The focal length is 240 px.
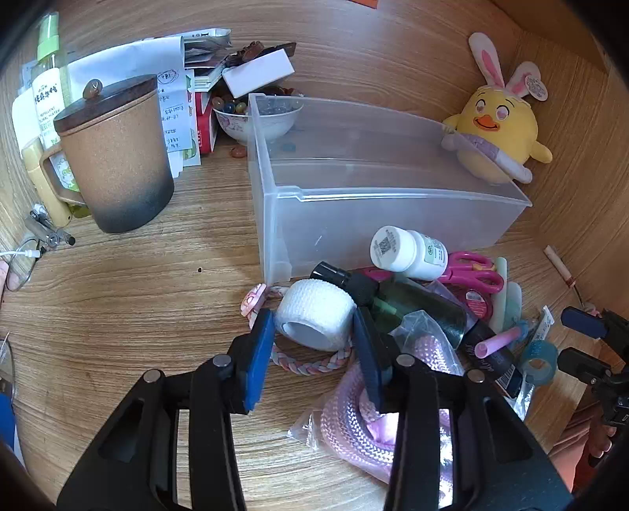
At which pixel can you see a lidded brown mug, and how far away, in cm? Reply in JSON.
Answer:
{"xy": [117, 157], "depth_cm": 11.3}

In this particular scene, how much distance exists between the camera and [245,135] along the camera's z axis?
23.2cm

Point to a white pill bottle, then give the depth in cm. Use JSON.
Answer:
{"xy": [409, 253], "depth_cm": 13.3}

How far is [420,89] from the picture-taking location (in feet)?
1.02

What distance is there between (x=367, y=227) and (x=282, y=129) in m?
0.17

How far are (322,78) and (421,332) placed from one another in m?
0.34

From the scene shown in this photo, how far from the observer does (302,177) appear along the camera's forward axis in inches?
9.30

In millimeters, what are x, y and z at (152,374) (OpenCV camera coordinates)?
(-58, 42, 63)

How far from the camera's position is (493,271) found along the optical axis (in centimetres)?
17.0

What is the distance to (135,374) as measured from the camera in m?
0.10

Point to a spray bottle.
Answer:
(49,79)

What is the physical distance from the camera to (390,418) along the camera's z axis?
0.08 metres

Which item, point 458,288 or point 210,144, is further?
point 210,144

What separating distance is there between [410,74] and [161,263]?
42.1 centimetres

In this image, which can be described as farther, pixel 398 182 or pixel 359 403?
pixel 398 182

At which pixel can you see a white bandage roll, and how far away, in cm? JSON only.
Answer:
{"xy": [314, 318], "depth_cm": 10.8}

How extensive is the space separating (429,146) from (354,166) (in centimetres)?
11.7

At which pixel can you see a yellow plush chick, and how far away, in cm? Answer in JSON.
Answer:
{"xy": [499, 130], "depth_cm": 25.1}

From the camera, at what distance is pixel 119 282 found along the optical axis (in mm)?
133

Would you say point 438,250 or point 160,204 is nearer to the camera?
point 438,250

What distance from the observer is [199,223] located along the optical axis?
0.18 meters

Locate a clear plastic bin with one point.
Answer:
[393, 212]

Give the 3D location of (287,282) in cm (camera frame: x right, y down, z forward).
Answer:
(-1.8, 1.9, 15.9)
